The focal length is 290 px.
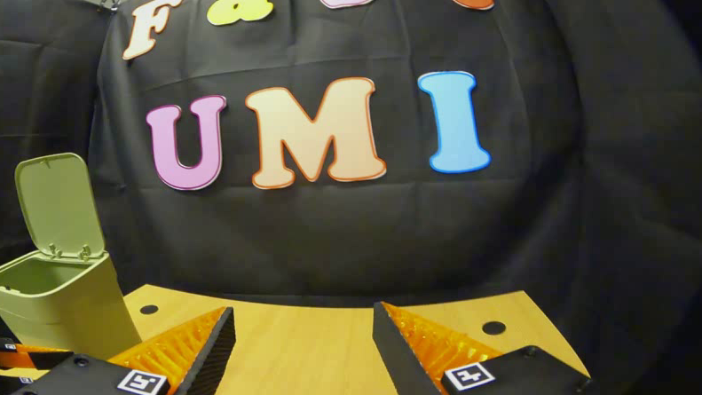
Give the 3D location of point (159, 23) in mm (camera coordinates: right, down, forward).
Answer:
(-691, -792, 764)

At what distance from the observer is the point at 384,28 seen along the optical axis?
0.71 meters

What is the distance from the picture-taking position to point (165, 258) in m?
0.87

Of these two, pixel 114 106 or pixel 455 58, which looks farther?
pixel 114 106

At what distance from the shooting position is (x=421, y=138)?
0.73 m

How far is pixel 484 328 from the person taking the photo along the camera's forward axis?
1.757 ft

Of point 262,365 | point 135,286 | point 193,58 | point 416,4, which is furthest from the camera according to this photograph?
point 135,286

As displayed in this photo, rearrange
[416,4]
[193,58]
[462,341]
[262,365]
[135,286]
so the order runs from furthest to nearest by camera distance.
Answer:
[135,286]
[193,58]
[416,4]
[262,365]
[462,341]

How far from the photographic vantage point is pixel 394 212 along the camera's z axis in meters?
0.77

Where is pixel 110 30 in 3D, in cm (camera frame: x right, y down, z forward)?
(-104.8, -92.0, 79.2)

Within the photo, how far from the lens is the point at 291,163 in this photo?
78.6 cm

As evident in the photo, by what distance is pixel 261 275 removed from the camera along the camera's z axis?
0.84 m

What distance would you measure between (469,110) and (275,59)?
56.9 centimetres

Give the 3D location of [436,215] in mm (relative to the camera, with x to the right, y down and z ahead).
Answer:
(228, 50, 753)

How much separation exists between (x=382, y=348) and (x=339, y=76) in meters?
0.77

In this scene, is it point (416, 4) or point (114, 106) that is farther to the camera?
point (114, 106)

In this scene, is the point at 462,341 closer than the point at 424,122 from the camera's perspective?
Yes

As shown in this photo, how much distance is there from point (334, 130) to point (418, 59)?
0.33 metres

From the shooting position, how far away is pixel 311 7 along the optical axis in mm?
732

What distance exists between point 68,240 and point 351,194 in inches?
26.08

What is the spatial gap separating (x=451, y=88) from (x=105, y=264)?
853mm

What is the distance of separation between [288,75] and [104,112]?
31.80 inches

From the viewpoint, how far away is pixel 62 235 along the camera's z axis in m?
0.31
